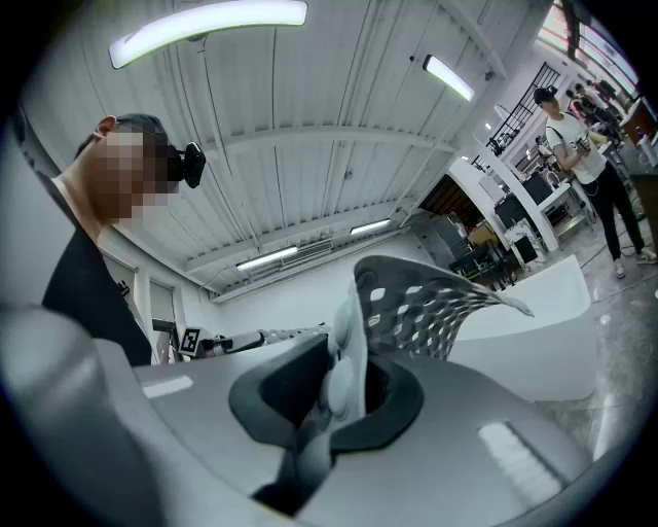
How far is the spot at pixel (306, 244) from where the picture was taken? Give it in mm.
3690 mm, roughly.

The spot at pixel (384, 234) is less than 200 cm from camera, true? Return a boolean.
False

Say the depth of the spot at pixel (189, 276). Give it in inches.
Looks like 94.1 in.

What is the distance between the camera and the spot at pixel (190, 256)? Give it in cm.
Close to 218.2 cm.

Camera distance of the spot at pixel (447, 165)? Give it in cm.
Close to 274.5 cm.

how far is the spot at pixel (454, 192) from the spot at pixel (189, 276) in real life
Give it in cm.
683.1 cm

